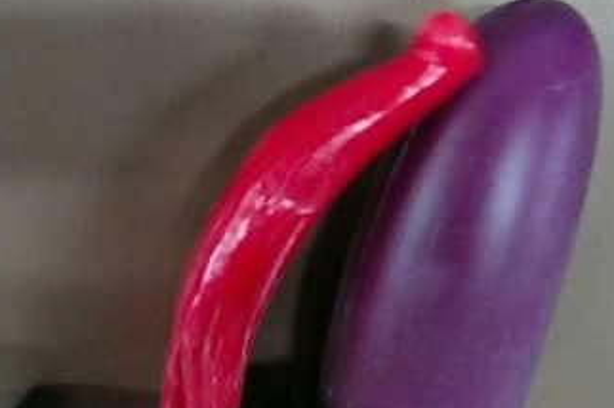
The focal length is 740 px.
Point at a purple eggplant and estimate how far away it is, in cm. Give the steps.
Pixel: (464, 246)
Edges: (365, 223), (563, 279)
Apparent size = √((563 − 365)² + (279 − 223)²) = 206 px
Actual size ≈ 3.7 cm
Depth = focal length × actual size / apparent size = 740 × 3.7 / 206 = 13.3 cm
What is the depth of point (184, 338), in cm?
13.5
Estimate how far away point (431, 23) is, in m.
0.126
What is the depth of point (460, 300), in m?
0.128
